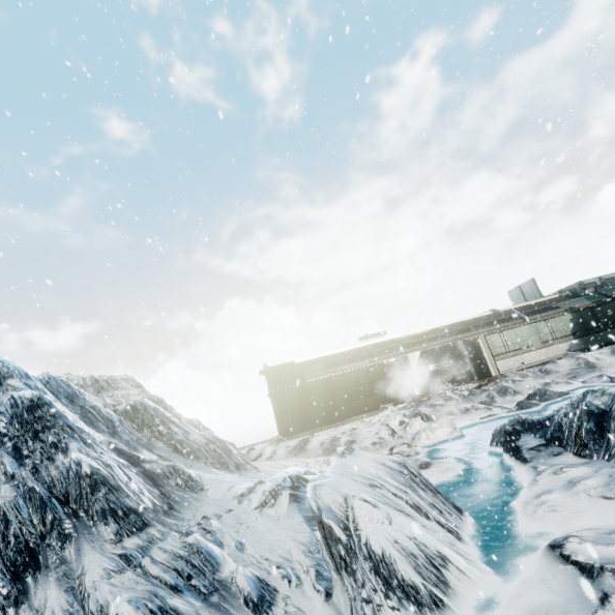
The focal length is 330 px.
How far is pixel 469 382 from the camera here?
68.6 feet

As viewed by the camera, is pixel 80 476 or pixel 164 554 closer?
pixel 164 554

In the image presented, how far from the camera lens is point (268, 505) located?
570 centimetres

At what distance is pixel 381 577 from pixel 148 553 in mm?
2990

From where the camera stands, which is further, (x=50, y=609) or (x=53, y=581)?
(x=53, y=581)

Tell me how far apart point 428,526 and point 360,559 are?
58.0 inches

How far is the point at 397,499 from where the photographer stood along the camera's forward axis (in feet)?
16.5

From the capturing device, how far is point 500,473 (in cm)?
773

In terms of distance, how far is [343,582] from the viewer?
3.98 meters

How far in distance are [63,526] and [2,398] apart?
3544mm

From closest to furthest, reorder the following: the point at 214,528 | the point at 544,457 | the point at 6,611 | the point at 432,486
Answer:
the point at 6,611, the point at 214,528, the point at 432,486, the point at 544,457

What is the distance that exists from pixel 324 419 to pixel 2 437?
15.4 m

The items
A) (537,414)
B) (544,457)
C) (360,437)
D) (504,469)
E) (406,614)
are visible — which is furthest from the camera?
(360,437)

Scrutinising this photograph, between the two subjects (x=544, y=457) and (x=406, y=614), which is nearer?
(x=406, y=614)

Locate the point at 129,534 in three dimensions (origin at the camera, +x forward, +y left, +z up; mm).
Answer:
(4532, 2459, -3173)

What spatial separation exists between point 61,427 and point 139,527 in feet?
8.98

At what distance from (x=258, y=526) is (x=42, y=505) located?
3139mm

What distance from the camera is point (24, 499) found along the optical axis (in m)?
4.76

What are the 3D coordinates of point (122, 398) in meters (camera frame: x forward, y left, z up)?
(12.66, 7.06, -3.52)

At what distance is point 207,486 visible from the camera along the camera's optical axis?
22.0ft

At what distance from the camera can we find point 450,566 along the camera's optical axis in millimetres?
3948

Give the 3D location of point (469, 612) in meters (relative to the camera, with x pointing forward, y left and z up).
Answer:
(3.57, -1.81, -3.41)

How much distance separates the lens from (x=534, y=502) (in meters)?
5.24
